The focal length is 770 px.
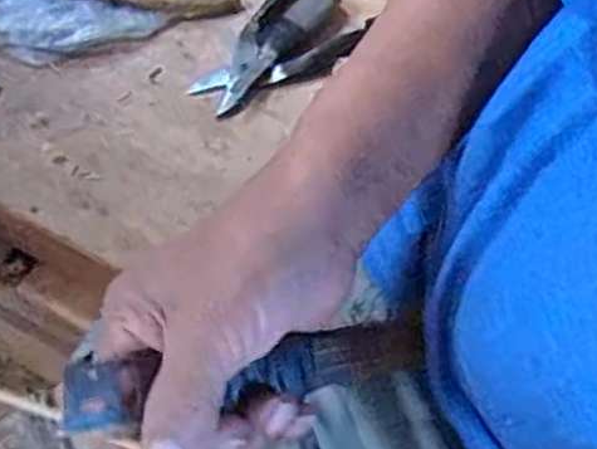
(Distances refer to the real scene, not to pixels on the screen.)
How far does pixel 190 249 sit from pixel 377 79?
0.321ft

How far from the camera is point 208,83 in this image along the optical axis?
0.596 m

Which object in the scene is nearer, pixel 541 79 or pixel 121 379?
pixel 121 379

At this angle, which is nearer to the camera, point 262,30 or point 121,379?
point 121,379

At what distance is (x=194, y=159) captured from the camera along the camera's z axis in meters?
0.551

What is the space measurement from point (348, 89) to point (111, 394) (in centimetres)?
14.0

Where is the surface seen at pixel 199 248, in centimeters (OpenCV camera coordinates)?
(-3.4, 0.8, 26.0)

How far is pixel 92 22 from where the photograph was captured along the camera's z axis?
0.587 metres

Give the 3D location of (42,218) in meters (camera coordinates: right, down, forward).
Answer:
(-0.175, -0.004, 0.517)

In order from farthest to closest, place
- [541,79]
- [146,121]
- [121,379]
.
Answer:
[146,121], [541,79], [121,379]

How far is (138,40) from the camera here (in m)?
0.606

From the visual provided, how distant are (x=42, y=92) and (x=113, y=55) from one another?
0.210ft

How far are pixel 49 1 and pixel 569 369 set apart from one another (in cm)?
47.7

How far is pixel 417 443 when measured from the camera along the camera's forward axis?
33.0cm

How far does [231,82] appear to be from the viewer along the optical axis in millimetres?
586

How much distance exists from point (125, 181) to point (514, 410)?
1.109ft

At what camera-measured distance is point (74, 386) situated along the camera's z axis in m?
0.253

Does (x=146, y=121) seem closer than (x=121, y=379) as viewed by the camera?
No

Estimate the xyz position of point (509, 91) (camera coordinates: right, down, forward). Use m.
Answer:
(0.081, -0.051, 0.306)

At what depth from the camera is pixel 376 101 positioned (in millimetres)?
293

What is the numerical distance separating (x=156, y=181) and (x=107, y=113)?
0.074m

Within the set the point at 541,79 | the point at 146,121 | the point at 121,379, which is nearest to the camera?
the point at 121,379

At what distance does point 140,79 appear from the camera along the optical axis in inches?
23.18
